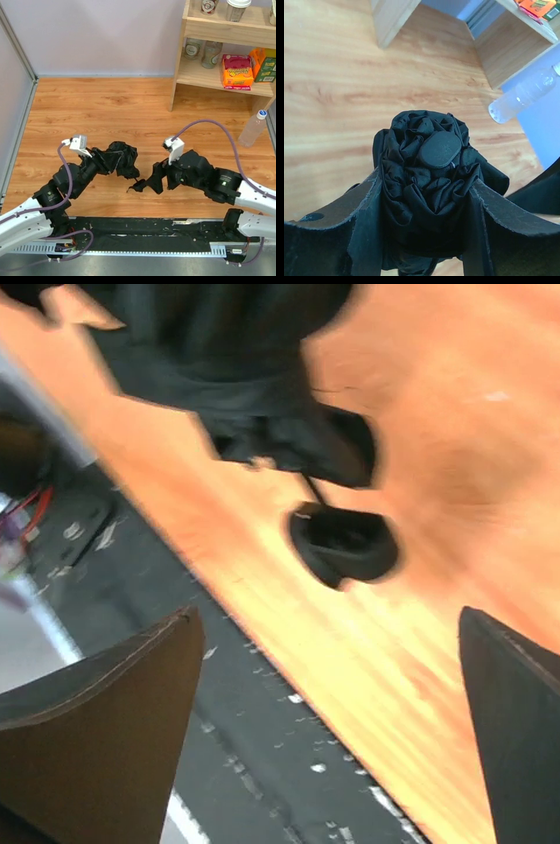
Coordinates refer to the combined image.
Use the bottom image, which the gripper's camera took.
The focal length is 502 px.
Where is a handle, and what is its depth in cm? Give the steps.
Pixel: (344, 543)
Edges: (289, 517), (390, 570)
Apparent span = √((390 - 289)² + (570 - 517)²) = 114 px
True span ≈ 5.5 cm
Distance from the camera = focal length × true span / apparent span = 502 × 5.5 / 114 = 24.2 cm
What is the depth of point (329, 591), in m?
0.317
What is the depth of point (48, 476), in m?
0.414
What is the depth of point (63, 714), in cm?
7.5
